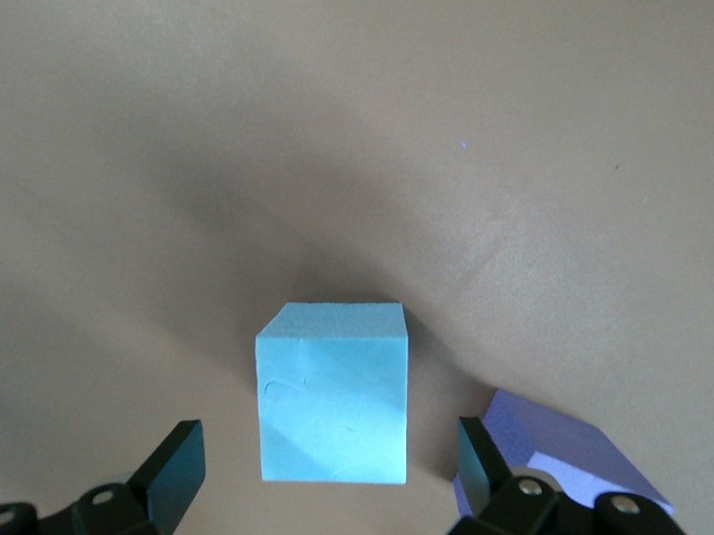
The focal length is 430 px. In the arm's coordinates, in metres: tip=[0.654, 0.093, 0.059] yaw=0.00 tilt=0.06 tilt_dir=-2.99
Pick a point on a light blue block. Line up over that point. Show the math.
Light blue block: pixel (334, 390)
Going straight down, the gripper lands at: (333, 416)
Error right in the picture ≈ 0.000 m
Error up in the picture ≈ 0.011 m
Picture right, in the arm's axes = (cos(yaw), sin(yaw)) = (cos(0.00), sin(0.00)) = (1.000, 0.000)
Picture up, in the arm's axes = (-sin(yaw), cos(yaw)) = (0.000, 1.000)
Move = error right · picture right + error up · picture up = 0.000 · (1.000, 0.000) + 0.011 · (0.000, 1.000) = (0.000, 0.011) m
Goal = tip + move = (0.654, 0.093) + (0.000, 0.011) = (0.654, 0.104) m
Distance to move = √(0.000² + 0.011²) = 0.011 m
Lined up before moving (within 0.02 m)? 0.011 < 0.02, so yes
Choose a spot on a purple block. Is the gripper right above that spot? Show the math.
Purple block: pixel (569, 457)
Going straight down, the gripper lands at: (333, 416)
Error right in the picture ≈ 0.097 m
Error up in the picture ≈ -0.021 m
Picture right, in the arm's axes = (cos(yaw), sin(yaw)) = (cos(0.00), sin(0.00)) = (1.000, 0.000)
Picture up, in the arm's axes = (-sin(yaw), cos(yaw)) = (0.000, 1.000)
Move = error right · picture right + error up · picture up = 0.097 · (1.000, 0.000) + (-0.021) · (0.000, 1.000) = (0.097, -0.021) m
Goal = tip + move = (0.654, 0.093) + (0.097, -0.021) = (0.751, 0.072) m
Distance to move = √(0.097² + (-0.021)²) = 0.099 m
Lined up (within 0.02 m)? 0.099 ≥ 0.02, so no
